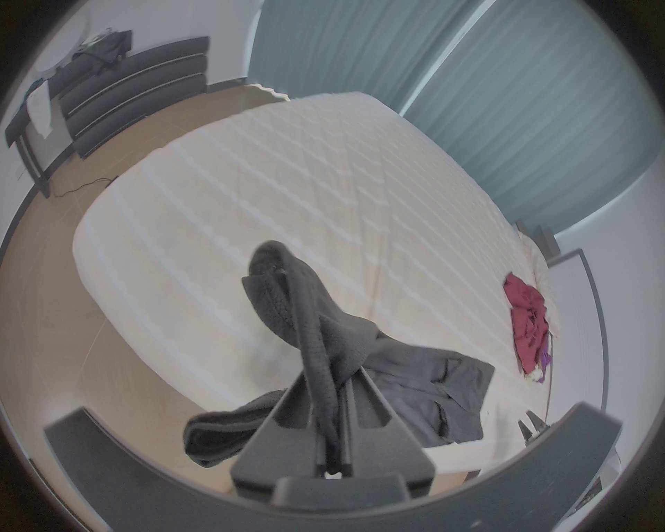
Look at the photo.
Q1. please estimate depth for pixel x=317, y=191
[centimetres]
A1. Roughly 34.5 centimetres.

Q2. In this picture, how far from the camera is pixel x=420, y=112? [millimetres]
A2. Roughly 988 millimetres.

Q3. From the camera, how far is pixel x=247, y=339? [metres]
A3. Roughly 0.209 metres.

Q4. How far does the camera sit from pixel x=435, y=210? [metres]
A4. Roughly 0.506 metres.

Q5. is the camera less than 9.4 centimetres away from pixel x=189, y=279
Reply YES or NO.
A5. NO.

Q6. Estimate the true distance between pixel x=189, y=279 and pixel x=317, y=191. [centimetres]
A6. Roughly 27.5 centimetres.

